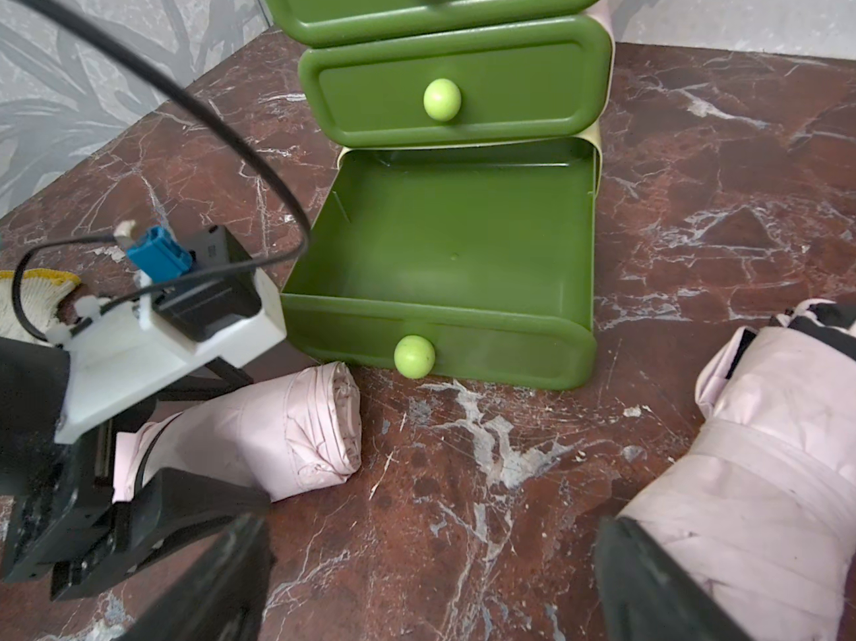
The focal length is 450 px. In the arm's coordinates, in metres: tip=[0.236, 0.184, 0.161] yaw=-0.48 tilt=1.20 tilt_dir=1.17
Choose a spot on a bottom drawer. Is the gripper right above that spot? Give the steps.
Bottom drawer: at (452, 248)
Where the gripper would land: (502, 627)
Gap right in the picture ≈ -0.015 m
Gap up in the picture ≈ 0.221 m
Picture right, in the arm's axes = (cos(yaw), sin(yaw)) = (cos(-0.48), sin(-0.48)) = (0.887, -0.462)
Picture up, in the arm's axes = (-sin(yaw), cos(yaw)) = (0.462, 0.887)
Move = gap right · picture right + gap up · picture up = -0.015 · (0.887, -0.462) + 0.221 · (0.462, 0.887) = (0.089, 0.203) m
Goal = tip + move = (0.236, 0.184) + (0.089, 0.203) = (0.325, 0.387) m
Length of the move = √(0.089² + 0.203²) = 0.222 m
Lined up (within 0.02 m)? 0.222 ≥ 0.02, so no
